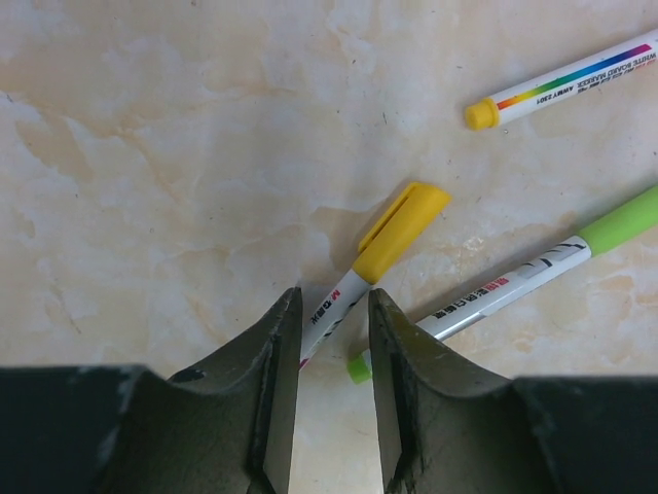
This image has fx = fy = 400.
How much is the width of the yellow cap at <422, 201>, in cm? 1.4 centimetres.
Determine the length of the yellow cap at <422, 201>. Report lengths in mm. 42 millimetres.
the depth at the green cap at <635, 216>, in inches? 5.7 inches.
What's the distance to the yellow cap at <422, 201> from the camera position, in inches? 5.7 inches.
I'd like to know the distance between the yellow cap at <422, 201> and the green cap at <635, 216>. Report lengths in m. 0.079 metres.
